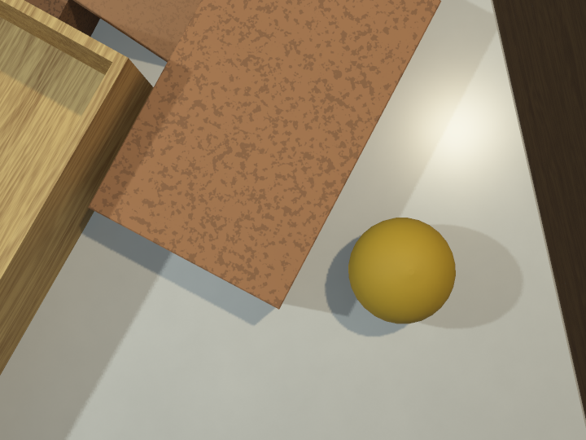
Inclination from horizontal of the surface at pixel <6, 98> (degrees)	0
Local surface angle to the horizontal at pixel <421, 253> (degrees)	23
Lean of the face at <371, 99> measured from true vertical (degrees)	90
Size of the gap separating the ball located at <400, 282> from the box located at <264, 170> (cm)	2.4
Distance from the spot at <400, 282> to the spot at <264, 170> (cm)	10.6
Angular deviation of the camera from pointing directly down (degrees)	3
